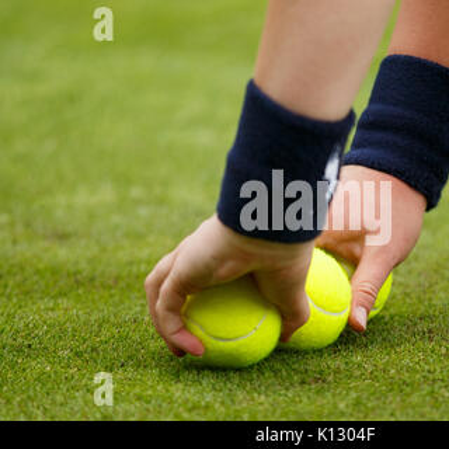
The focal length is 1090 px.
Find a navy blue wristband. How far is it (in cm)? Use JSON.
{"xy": [281, 171], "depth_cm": 63.2}
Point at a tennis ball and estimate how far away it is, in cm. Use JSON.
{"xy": [323, 305], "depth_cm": 77.9}
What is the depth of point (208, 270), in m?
0.671
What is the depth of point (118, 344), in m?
0.809
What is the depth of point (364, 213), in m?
0.823
